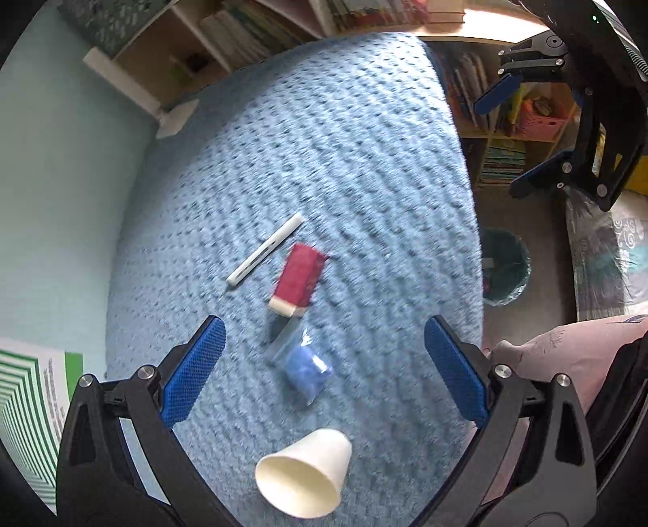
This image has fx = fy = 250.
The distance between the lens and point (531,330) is 72.0 cm.
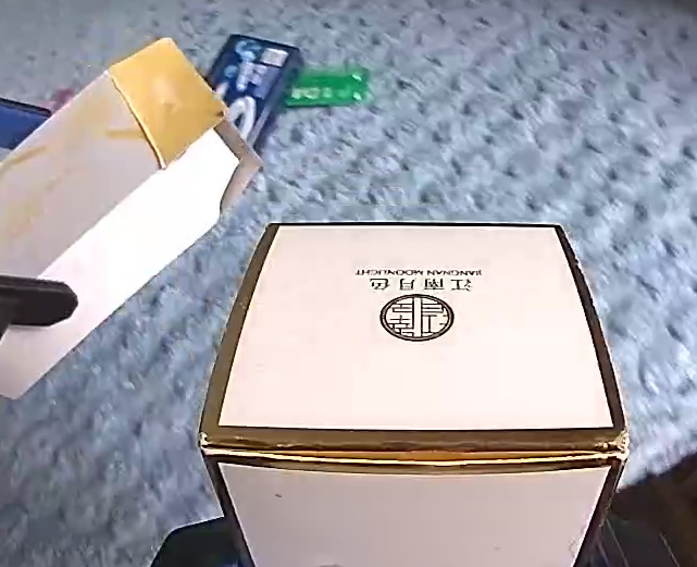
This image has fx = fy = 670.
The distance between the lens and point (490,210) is 33.0 cm.
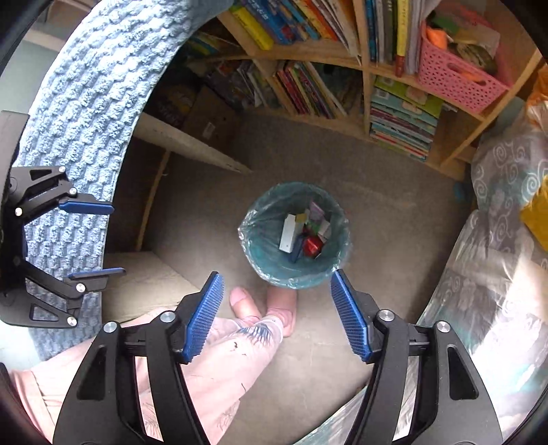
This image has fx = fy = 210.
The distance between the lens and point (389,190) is 64.3 cm.
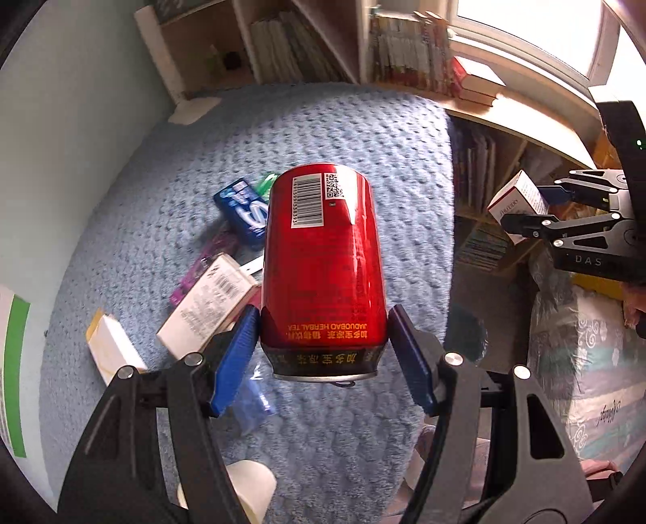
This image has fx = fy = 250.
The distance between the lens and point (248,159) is 37.2 cm.
